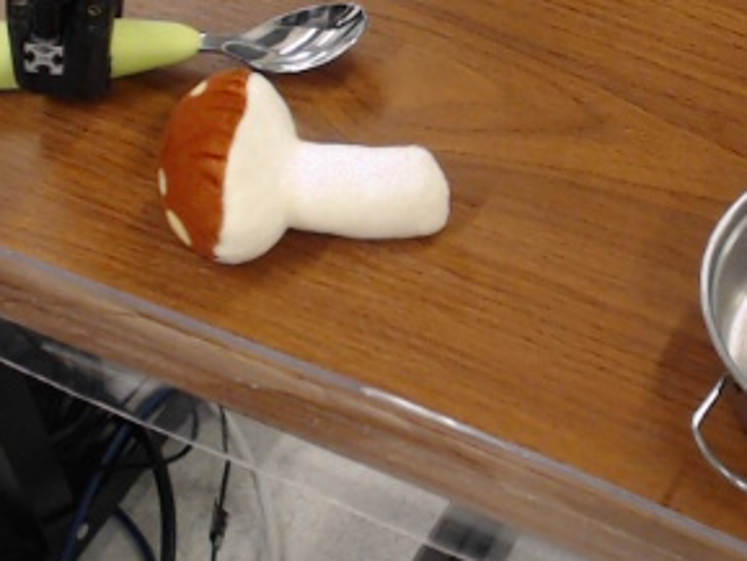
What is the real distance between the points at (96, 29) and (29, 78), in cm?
3.5
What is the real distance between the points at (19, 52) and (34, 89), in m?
0.021
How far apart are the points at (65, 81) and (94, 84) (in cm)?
1.2
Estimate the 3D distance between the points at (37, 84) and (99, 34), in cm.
3.4
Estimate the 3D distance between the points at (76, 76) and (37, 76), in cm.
1.1
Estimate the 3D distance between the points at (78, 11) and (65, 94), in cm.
3.9
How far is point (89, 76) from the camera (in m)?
0.468
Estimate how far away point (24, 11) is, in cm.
44.8
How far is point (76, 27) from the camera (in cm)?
45.3
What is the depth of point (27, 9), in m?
0.447
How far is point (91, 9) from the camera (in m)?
0.450
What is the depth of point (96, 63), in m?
0.463
